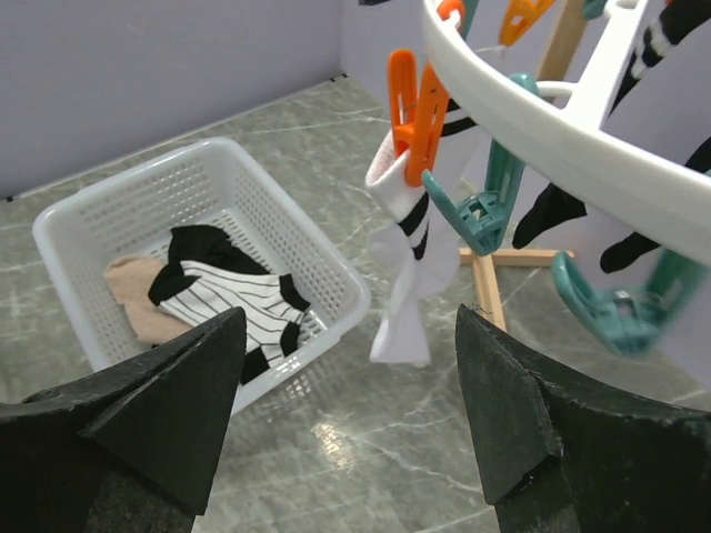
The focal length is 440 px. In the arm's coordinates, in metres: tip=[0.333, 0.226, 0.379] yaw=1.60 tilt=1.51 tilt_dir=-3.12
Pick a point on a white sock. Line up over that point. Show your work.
White sock: pixel (402, 291)
Spot straight below the gripper: (349, 495)
Error right in the image ≈ 0.032 m
Error up in the image ≈ 0.076 m
Image right, in the arm's axes = (cos(yaw), sin(yaw)) = (cos(1.60), sin(1.60)) = (-0.029, 1.000)
Image up, in the arm's axes = (-sin(yaw), cos(yaw)) = (-1.000, -0.029)
Move = error right * image right + error up * image up = 0.032 * (-0.029, 1.000) + 0.076 * (-1.000, -0.029) = (-0.077, 0.030) m
Target = tip + move = (0.333, 0.226) + (-0.077, 0.030) = (0.256, 0.256) m
Distance to move = sqrt((-0.077)^2 + 0.030^2) = 0.083 m
Lined up before moving (within 0.02 m)? 0.083 >= 0.02, so no
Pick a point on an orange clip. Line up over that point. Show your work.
Orange clip: pixel (411, 109)
Spot straight below the gripper: (349, 495)
Error right in the image ≈ 0.026 m
Error up in the image ≈ 0.099 m
Image right, in the arm's axes = (cos(yaw), sin(yaw)) = (cos(1.60), sin(1.60)) = (-0.029, 1.000)
Image up, in the arm's axes = (-sin(yaw), cos(yaw)) = (-1.000, -0.029)
Move = error right * image right + error up * image up = 0.026 * (-0.029, 1.000) + 0.099 * (-1.000, -0.029) = (-0.100, 0.023) m
Target = tip + move = (0.333, 0.226) + (-0.100, 0.023) = (0.233, 0.249) m
Distance to move = sqrt((-0.100)^2 + 0.023^2) = 0.103 m
Lined up before moving (within 0.02 m)? 0.103 >= 0.02, so no
